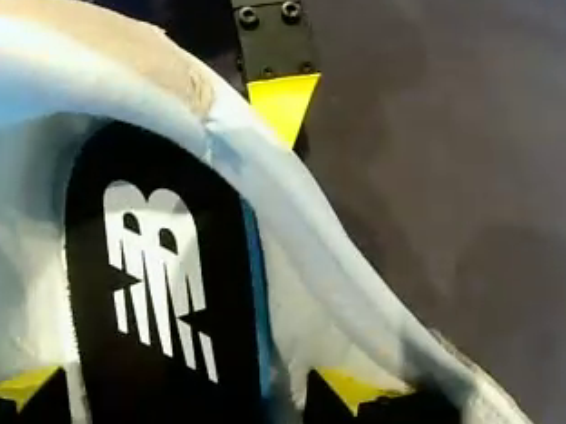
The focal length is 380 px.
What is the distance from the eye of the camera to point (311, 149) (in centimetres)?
15.0

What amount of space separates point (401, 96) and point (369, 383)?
0.380 ft

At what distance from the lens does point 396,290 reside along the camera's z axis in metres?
0.14

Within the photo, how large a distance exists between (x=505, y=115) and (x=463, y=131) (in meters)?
0.03

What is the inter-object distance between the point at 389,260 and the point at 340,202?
0.096 feet

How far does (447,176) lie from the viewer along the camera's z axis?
0.15 meters

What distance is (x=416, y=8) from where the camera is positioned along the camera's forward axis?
6.49 inches

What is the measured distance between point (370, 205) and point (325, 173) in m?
0.02

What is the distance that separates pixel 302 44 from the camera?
0.10m

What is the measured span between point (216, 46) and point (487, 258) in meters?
0.15

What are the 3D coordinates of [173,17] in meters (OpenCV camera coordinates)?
(-0.048, -0.095, 0.162)

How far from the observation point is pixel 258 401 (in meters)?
0.11

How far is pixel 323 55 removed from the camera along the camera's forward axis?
0.520 ft

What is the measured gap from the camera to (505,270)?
5.62 inches

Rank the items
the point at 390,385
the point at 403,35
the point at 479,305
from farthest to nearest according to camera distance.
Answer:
the point at 403,35 > the point at 479,305 > the point at 390,385

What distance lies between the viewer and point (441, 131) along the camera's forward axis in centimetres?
15.3

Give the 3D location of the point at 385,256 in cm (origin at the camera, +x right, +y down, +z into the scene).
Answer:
(4.0, 1.6, 14.3)

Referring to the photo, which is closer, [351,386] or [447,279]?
[351,386]

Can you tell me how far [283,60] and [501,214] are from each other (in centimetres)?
11.4

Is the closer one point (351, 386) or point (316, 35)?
point (351, 386)

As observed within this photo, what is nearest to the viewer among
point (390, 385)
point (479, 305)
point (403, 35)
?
point (390, 385)

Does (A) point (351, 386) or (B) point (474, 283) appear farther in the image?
(B) point (474, 283)

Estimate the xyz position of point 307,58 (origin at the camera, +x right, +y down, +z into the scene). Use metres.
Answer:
(0.008, -0.041, 0.098)
